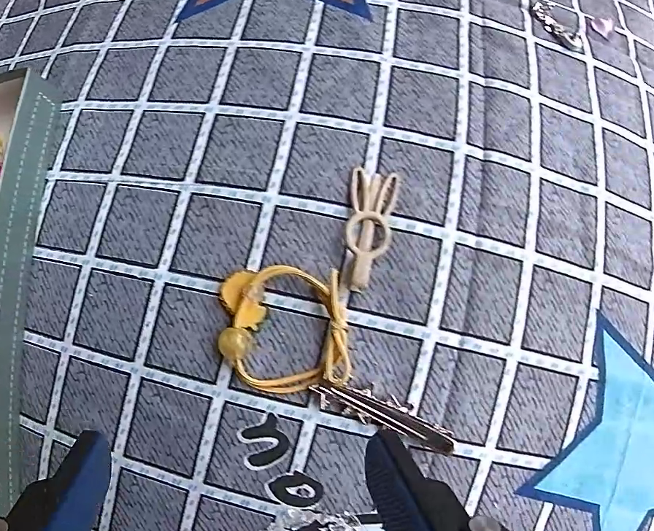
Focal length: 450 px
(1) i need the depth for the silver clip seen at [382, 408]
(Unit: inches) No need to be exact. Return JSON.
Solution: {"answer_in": 7}
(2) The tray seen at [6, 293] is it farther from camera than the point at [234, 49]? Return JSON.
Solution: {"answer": false}
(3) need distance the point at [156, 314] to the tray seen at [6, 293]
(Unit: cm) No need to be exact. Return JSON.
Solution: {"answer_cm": 8}
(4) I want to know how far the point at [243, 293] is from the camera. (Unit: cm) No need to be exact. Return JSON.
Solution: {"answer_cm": 18}
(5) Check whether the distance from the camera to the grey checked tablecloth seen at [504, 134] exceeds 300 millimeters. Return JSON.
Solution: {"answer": false}
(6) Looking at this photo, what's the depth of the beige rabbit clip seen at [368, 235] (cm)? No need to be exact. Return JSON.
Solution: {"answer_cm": 19}
